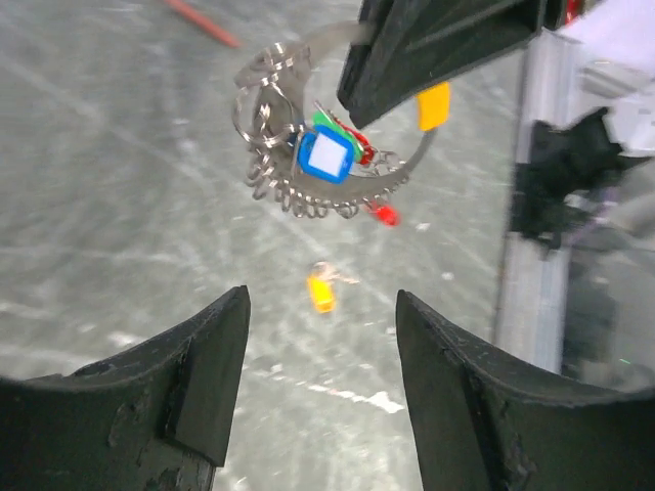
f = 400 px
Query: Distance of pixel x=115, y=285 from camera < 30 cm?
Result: No
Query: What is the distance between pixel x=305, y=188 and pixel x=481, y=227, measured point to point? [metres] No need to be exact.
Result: About 0.42 m, straight-line.
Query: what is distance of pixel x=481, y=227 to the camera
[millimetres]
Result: Close to 550 mm.
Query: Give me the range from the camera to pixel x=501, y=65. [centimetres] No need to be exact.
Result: Pixel x=501, y=65 sits about 64 cm away.
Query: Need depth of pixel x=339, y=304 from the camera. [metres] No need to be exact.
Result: About 0.48 m from the camera.
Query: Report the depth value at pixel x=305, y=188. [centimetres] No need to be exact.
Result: 19 cm or so.
